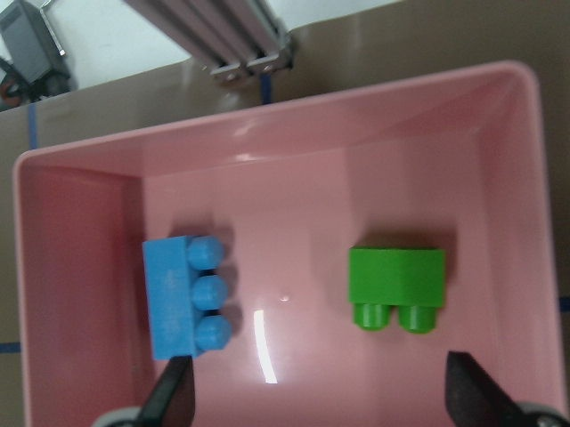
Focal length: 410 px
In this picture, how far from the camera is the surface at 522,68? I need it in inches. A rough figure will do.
around 8 inches
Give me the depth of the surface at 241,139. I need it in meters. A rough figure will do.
around 0.28 meters
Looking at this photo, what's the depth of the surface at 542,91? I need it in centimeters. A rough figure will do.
around 29 centimeters
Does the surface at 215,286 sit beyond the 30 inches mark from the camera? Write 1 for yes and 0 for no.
0
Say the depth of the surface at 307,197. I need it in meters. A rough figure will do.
around 0.33 meters
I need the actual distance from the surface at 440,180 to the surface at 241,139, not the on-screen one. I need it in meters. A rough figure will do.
around 0.15 meters
